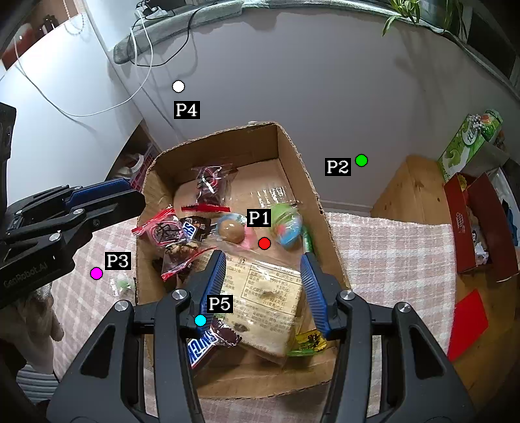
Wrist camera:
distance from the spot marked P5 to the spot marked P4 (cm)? approx. 62.2 centimeters
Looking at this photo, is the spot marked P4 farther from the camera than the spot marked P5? yes
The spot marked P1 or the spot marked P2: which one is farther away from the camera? the spot marked P2
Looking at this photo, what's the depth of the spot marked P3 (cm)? approx. 22.1 centimeters
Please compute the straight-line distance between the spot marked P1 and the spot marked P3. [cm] approx. 26.9 centimeters
